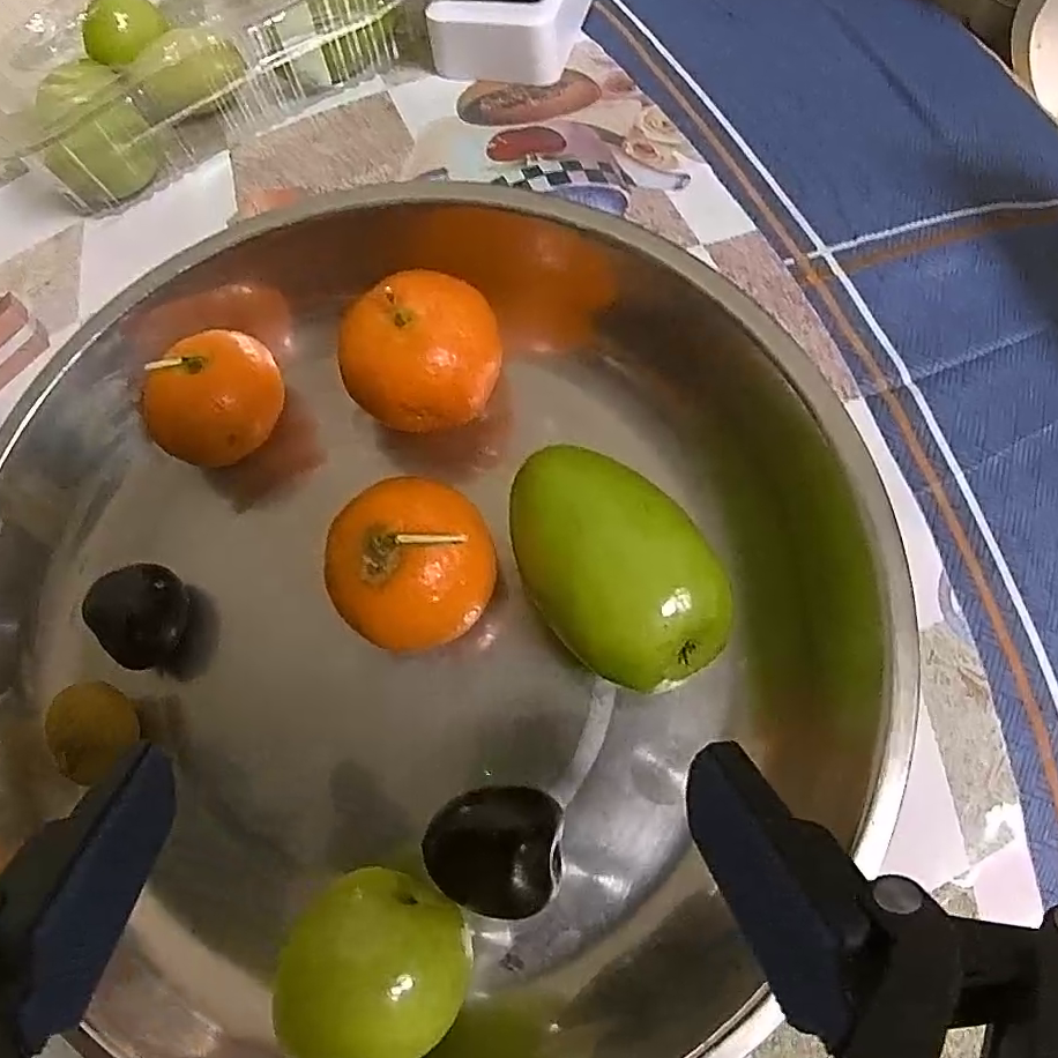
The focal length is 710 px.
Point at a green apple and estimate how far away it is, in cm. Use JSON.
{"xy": [372, 971], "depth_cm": 11.3}
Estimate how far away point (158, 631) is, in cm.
16.5
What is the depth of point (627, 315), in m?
0.161
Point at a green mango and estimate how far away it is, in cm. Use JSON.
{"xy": [612, 565], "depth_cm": 12.9}
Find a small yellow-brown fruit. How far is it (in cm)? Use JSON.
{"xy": [90, 728], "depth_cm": 15.8}
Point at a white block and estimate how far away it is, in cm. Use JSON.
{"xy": [500, 39], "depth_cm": 20.2}
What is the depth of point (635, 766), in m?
0.148
